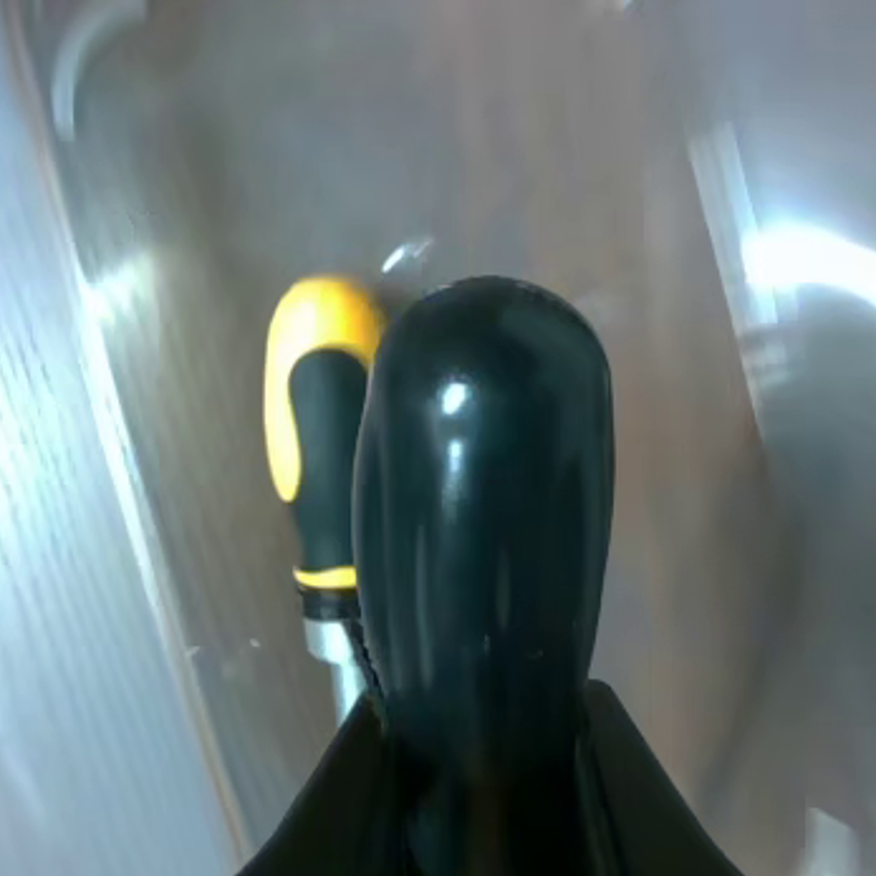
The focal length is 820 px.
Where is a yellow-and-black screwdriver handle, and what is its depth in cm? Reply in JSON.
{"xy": [326, 324], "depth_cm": 16.8}
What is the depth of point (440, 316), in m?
0.076
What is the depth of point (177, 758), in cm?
20.5
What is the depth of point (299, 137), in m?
0.194
